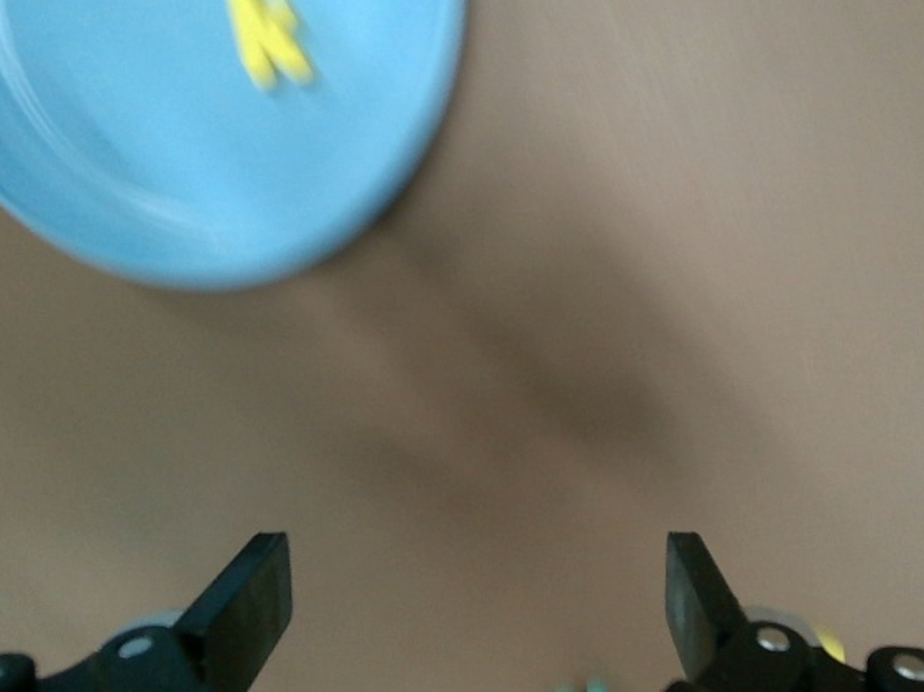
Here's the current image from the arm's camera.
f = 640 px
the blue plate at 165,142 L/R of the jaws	Left.
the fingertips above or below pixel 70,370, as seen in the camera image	Below.
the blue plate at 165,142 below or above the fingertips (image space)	Above.
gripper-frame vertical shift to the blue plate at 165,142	Up 4.5in.
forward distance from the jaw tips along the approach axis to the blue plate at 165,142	2.9in.
